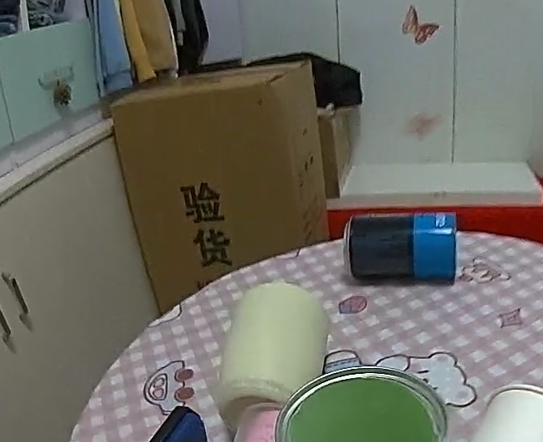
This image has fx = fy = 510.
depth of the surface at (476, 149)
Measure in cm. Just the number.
170.2

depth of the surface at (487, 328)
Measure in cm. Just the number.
41.8

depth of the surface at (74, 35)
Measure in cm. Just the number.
121.4

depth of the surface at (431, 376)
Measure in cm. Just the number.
37.9

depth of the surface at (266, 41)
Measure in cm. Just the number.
174.7

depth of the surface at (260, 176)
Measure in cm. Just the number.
117.3

